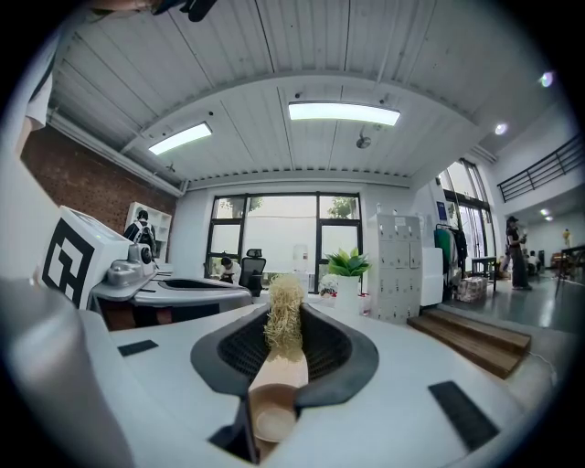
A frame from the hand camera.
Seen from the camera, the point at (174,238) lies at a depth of 2.97 m.
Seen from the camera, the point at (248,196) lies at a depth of 3.22 m.
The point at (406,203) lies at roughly 2.50 m from the camera.
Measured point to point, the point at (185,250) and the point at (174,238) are 0.55 m apart.
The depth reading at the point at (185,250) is 2.89 m.
